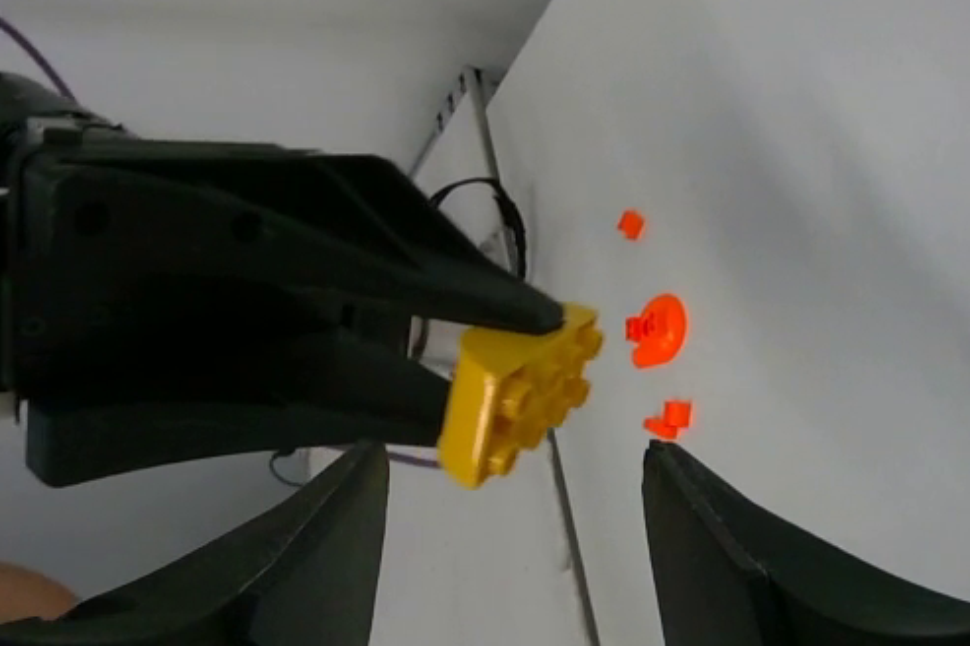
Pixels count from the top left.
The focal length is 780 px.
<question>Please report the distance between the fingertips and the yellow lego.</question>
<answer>Around 34 mm to the yellow lego.</answer>
